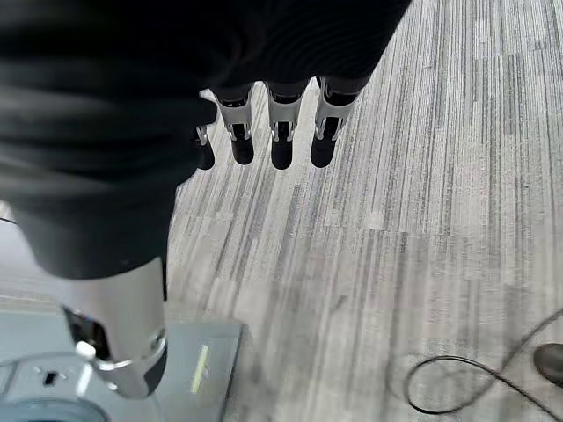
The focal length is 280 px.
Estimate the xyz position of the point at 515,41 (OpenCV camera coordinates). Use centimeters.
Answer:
(54.9, -40.4, 60.6)

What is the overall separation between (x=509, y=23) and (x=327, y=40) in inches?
34.54

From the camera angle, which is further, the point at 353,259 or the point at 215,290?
the point at 215,290

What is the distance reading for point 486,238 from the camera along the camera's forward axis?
0.513 m

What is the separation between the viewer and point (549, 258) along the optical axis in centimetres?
45.8

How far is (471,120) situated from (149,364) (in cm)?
74.3

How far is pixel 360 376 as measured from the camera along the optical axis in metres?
0.534

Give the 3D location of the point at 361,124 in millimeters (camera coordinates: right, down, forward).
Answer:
(248, -261, 732)

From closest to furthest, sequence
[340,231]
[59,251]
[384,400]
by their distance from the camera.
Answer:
[59,251]
[384,400]
[340,231]

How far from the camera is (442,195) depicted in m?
0.575

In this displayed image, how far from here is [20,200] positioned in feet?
0.169

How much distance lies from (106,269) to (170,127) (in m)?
0.039

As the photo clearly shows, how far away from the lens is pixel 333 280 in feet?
2.035

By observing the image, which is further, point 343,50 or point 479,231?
point 479,231

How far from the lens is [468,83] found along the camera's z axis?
0.630 meters

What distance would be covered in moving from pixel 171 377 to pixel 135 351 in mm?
507

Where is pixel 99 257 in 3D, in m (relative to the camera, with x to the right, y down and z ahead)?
(-0.041, 0.008, 0.067)

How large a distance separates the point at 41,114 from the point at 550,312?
2.119ft

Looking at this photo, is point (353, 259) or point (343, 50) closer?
point (343, 50)

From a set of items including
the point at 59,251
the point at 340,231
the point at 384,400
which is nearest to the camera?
the point at 59,251

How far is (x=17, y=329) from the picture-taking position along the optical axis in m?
0.334

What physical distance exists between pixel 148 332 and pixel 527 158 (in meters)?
0.698

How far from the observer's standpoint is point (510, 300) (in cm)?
46.8
